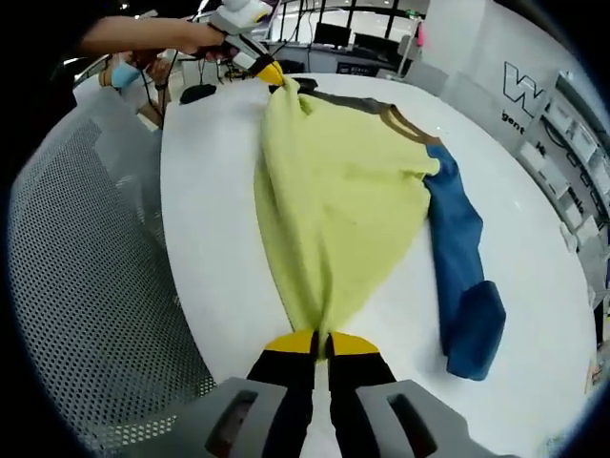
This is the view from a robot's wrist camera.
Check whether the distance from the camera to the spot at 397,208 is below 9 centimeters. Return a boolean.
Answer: false
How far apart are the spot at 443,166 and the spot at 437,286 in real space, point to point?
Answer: 188 millimeters
